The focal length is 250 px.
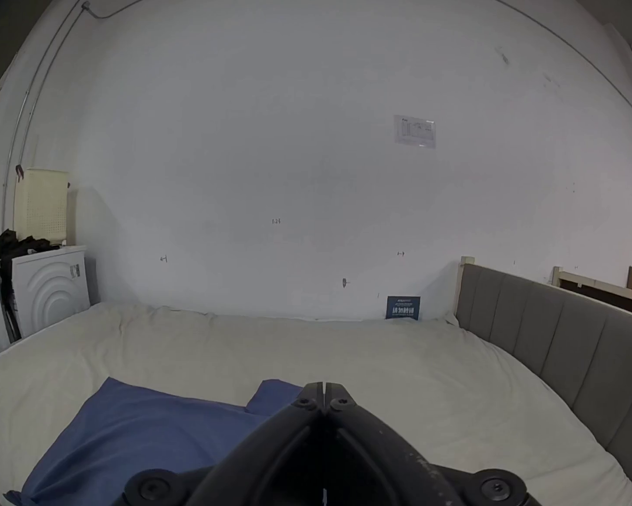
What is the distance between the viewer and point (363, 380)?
0.617 m

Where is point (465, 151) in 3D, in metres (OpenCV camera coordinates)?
(0.795, -0.571, 1.115)

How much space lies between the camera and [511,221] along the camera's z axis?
1.132m

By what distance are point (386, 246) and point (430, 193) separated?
1.179 ft

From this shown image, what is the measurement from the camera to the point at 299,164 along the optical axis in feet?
3.770

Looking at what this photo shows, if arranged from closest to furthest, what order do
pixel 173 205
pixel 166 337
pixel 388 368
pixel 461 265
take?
1. pixel 388 368
2. pixel 166 337
3. pixel 461 265
4. pixel 173 205

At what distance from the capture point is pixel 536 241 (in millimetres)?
1131

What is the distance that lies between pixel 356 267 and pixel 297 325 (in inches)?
15.54

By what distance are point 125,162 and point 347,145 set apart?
1313 mm

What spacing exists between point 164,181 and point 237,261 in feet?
2.044

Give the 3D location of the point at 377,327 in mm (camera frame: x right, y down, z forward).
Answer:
(270, 323, 1024)

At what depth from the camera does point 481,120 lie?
109.2 cm

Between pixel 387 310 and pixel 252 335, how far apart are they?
0.670 m

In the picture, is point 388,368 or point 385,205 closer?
point 388,368

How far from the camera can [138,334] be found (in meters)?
0.783

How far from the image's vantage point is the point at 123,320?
2.935ft

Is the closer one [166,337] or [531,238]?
[166,337]

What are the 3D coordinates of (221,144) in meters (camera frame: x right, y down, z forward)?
(-0.485, -0.560, 1.149)

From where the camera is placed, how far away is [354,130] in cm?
112.8

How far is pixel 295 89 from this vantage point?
1114 millimetres

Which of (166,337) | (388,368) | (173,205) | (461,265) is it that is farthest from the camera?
(173,205)

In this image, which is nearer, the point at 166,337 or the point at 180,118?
the point at 166,337

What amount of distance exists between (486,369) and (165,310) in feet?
4.578
